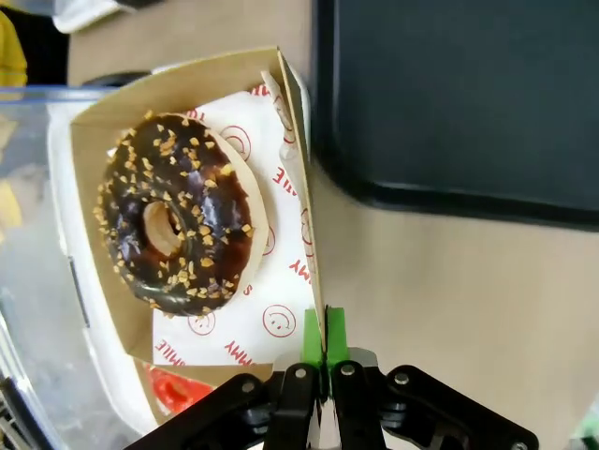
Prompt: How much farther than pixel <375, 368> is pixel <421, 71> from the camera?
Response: That's about 9.4 cm.

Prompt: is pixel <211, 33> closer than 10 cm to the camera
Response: No

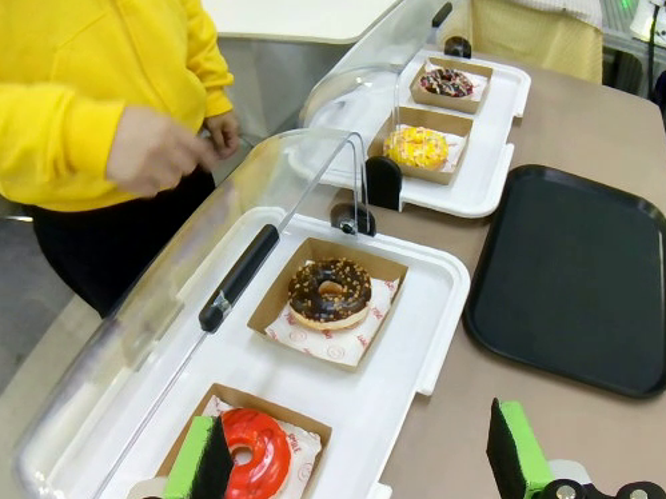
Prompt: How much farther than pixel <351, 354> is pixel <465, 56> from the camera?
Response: That's about 40.7 cm.

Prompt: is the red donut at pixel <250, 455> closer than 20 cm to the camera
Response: No

